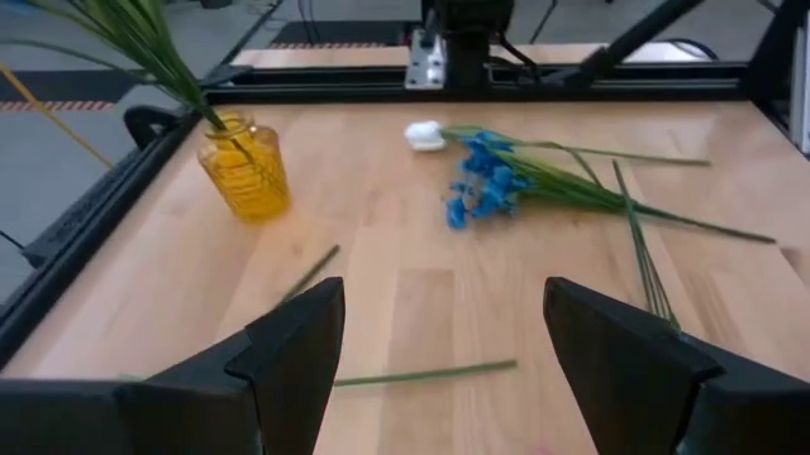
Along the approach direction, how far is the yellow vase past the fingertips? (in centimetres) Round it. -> 27 cm
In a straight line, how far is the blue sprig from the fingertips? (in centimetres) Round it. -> 30 cm
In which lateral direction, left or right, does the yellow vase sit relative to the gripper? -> left
